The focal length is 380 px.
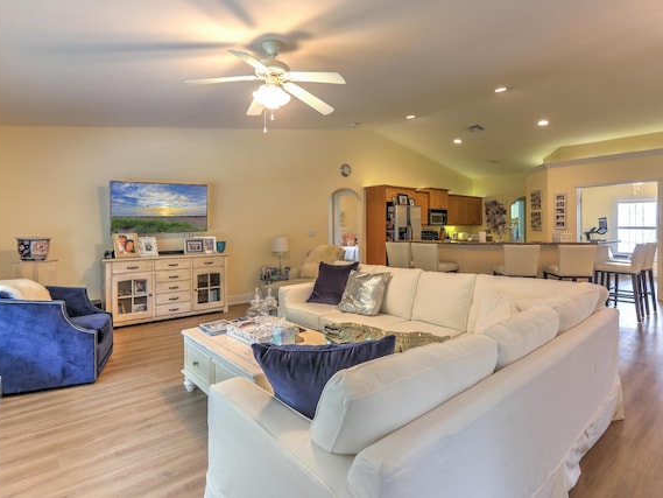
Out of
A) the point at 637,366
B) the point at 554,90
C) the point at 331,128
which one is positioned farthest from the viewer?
the point at 331,128

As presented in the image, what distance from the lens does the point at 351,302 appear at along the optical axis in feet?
11.7

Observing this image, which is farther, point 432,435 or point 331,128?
point 331,128

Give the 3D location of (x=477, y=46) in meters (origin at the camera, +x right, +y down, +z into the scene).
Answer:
(1.32, -1.84, 3.45)

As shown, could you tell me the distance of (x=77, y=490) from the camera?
5.99 ft

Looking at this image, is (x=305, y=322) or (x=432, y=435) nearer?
(x=432, y=435)

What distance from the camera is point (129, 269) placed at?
4823 mm

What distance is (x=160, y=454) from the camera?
83.5 inches

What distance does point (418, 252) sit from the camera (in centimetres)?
545

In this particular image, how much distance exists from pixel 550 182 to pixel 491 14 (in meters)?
5.53

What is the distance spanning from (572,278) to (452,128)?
3.42 m

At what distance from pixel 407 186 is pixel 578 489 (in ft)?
23.2

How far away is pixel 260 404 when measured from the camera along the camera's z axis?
1417mm

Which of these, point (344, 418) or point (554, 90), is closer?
point (344, 418)

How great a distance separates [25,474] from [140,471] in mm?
586

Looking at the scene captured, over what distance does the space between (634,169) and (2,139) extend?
9285 mm

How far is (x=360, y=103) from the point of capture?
509cm

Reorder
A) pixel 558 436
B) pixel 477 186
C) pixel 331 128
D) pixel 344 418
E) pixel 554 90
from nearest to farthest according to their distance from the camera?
pixel 344 418, pixel 558 436, pixel 554 90, pixel 331 128, pixel 477 186

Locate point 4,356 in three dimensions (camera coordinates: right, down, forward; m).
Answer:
(-2.45, 0.80, 2.81)

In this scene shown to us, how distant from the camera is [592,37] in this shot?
3.53 meters

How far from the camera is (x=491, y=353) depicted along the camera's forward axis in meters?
1.44

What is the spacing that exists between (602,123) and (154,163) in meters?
6.96

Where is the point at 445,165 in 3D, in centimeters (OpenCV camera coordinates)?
(281, -207, 936)
